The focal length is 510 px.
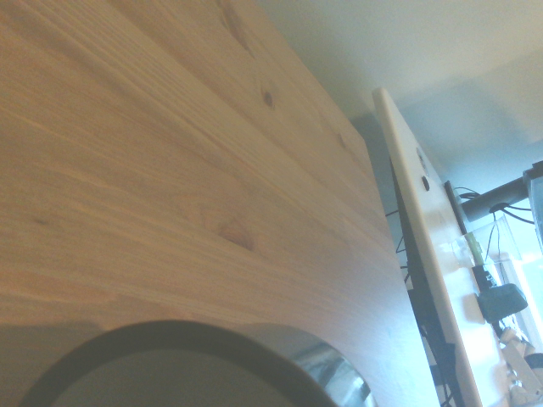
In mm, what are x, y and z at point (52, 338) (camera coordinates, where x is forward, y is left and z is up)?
(163, 68, -41)

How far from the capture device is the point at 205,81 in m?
0.32

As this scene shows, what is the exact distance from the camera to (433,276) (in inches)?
31.02

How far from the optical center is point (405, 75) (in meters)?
0.95

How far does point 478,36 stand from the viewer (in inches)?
35.36

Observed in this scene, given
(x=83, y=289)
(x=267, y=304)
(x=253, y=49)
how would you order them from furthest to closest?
(x=253, y=49)
(x=267, y=304)
(x=83, y=289)

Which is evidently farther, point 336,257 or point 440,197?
point 440,197

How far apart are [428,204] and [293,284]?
679mm

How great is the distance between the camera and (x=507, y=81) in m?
1.02

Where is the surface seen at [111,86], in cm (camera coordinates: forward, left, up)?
(23.6, 7.2, 5.6)

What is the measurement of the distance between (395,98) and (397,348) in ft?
2.12

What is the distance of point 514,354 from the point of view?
117.5 centimetres

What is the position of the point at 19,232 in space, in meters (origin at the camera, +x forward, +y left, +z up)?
(0.166, 0.080, -0.007)

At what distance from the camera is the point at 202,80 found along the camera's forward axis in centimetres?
32.1

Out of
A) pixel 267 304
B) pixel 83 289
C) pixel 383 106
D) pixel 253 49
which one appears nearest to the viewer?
pixel 83 289

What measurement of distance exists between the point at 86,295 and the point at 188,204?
8.7cm

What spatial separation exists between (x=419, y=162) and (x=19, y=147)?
94.4 centimetres

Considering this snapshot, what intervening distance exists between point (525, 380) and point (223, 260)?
1.12 metres

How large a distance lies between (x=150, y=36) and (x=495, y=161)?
119.8 centimetres

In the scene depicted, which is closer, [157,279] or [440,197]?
[157,279]

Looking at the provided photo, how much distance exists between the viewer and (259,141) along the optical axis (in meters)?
0.37

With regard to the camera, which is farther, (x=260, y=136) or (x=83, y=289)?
(x=260, y=136)

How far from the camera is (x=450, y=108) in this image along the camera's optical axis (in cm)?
107.0
